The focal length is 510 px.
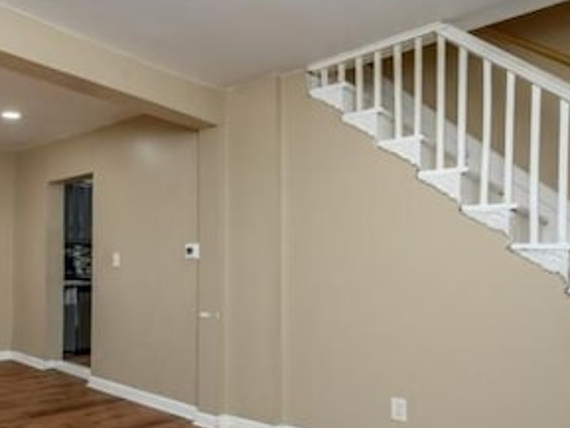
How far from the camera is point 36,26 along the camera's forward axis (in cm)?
267

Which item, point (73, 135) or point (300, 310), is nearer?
point (300, 310)

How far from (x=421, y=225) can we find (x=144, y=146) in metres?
2.47

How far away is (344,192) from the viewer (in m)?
3.60

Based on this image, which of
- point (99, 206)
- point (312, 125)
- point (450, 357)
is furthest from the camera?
point (99, 206)

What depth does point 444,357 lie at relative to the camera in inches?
125

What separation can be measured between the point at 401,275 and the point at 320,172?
87 centimetres

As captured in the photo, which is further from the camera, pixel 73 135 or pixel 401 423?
pixel 73 135

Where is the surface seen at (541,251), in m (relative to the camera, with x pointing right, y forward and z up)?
(1.23, 3.01, -0.22)

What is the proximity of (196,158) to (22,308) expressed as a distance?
3.15 metres

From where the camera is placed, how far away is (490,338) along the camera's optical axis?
122 inches

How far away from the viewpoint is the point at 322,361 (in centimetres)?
355

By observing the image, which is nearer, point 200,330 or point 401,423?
point 401,423

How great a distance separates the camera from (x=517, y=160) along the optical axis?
3681mm

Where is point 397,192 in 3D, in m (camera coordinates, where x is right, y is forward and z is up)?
(0.63, 3.43, 0.11)

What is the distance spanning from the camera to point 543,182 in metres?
3.57

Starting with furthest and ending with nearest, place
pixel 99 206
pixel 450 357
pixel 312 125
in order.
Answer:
pixel 99 206 → pixel 312 125 → pixel 450 357

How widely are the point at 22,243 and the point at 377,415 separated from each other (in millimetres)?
4466

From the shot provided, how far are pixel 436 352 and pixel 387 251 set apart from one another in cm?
65

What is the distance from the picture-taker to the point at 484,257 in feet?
10.4

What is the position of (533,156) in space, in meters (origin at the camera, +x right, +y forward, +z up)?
(1.20, 3.09, 0.27)

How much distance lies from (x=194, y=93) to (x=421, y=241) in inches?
72.6

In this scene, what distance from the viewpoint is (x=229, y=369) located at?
12.6 feet
